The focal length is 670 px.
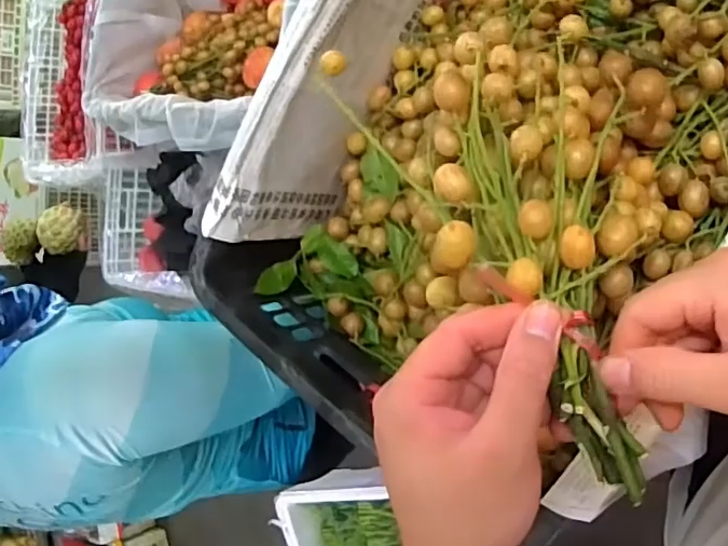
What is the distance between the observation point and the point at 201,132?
89.7 cm

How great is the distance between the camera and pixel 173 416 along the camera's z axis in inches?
22.08

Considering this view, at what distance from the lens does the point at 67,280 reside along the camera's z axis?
2.841 ft

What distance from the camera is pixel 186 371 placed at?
22.47 inches

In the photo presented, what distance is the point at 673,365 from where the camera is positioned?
255 millimetres

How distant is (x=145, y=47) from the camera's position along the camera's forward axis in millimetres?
1157

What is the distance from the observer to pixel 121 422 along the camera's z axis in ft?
1.686

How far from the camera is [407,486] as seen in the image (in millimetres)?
279
